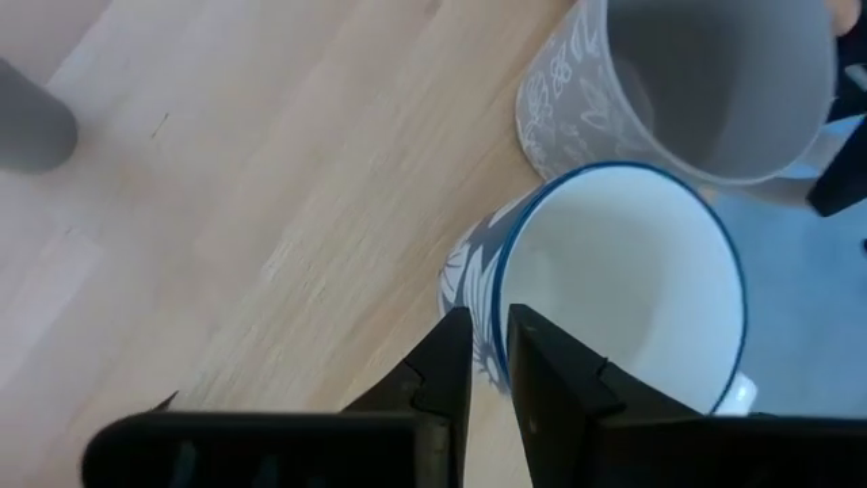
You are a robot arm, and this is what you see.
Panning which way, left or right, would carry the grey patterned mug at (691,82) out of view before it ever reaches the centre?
left
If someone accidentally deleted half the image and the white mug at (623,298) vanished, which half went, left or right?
right
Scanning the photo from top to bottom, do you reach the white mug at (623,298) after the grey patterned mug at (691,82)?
yes
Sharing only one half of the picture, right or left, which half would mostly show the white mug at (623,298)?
right
